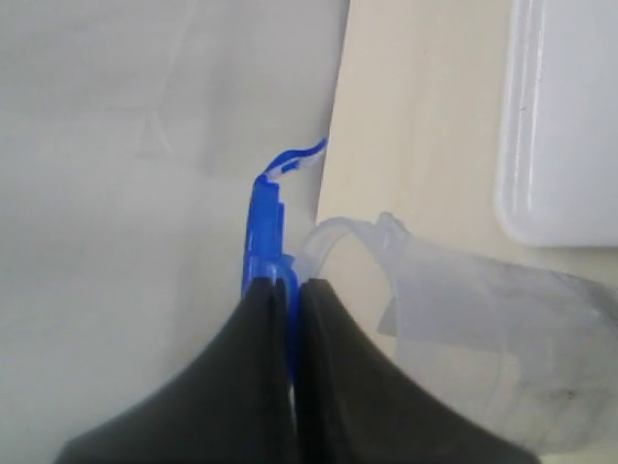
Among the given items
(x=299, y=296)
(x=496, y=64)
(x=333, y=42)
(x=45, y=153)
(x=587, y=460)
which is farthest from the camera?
(x=333, y=42)

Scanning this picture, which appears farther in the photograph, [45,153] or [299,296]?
[45,153]

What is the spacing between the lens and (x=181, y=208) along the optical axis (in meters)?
0.493

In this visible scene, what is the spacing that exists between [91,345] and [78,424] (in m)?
0.064

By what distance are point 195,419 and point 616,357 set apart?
0.629 ft

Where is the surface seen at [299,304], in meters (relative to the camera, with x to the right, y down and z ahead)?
(-0.002, 0.014, 0.104)

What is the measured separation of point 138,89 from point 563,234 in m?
0.363

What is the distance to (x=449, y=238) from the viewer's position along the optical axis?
374 millimetres

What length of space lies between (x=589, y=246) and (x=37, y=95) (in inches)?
16.51

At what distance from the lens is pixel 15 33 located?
0.435m

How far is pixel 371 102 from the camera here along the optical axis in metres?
0.483

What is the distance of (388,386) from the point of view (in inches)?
2.97

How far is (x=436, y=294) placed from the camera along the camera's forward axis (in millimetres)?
162

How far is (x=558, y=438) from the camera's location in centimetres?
19.7

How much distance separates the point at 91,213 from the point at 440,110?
0.298 meters

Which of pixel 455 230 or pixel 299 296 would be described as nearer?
pixel 299 296

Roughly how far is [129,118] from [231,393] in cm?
44.4

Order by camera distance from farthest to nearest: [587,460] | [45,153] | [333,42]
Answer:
1. [333,42]
2. [45,153]
3. [587,460]

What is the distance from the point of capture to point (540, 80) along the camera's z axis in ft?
1.066

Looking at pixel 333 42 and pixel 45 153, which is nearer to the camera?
pixel 45 153

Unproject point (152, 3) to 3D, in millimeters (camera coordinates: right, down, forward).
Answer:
(-142, -206, 478)

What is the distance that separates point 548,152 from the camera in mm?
313

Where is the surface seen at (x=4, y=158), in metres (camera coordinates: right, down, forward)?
(-0.245, -0.059, 0.433)
